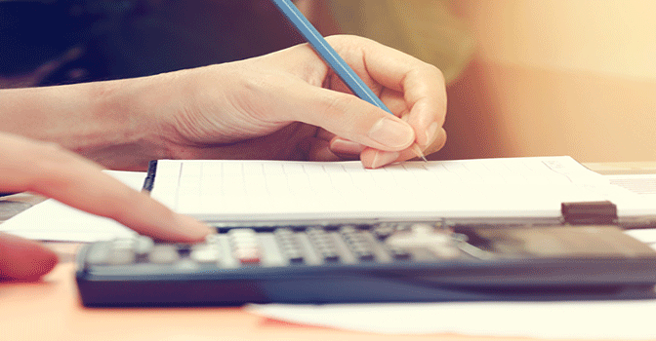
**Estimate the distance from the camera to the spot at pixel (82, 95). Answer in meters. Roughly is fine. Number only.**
0.40

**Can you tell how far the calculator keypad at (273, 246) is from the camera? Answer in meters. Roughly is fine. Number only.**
0.22

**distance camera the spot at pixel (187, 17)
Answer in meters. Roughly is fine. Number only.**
0.41

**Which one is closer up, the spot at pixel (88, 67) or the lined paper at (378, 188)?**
lined paper at (378, 188)

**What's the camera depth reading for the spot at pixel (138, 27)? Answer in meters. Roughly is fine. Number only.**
0.40

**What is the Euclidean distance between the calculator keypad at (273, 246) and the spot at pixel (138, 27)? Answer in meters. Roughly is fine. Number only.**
0.23

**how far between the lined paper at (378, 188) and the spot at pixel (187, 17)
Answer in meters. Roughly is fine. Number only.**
0.18

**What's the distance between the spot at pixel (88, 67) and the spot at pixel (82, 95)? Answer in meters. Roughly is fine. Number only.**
0.02

